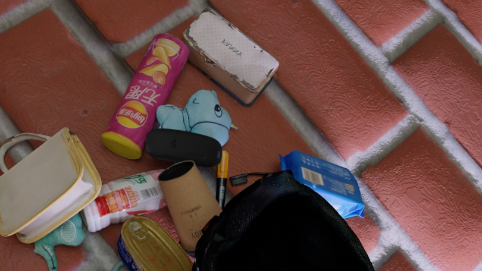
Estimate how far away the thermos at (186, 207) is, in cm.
83.8
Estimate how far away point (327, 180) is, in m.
0.888
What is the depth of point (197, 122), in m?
0.886
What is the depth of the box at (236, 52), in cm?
96.4
